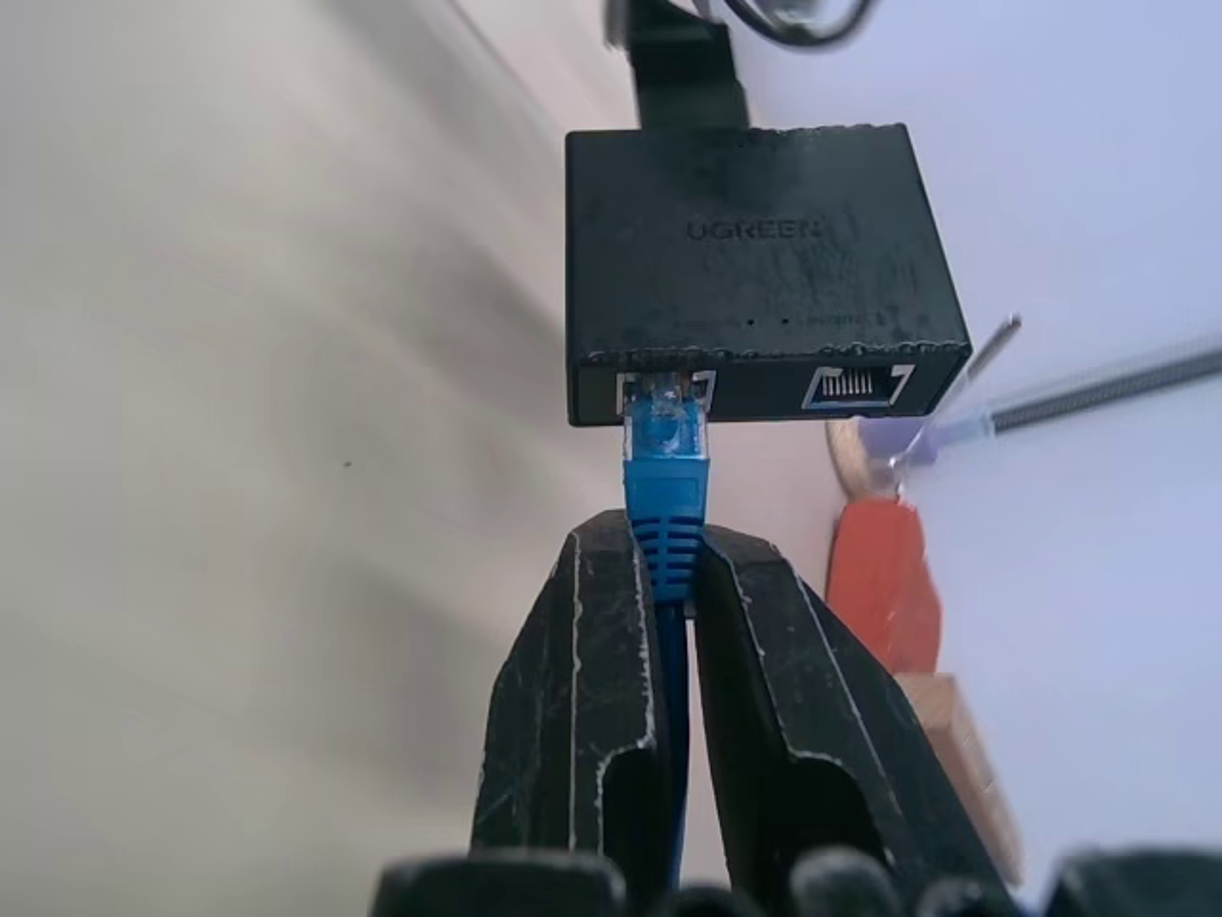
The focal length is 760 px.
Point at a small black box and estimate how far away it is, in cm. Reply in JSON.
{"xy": [770, 262], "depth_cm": 11.7}
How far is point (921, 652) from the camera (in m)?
0.52
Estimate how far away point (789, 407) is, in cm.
12.3
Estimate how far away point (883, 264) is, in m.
0.12
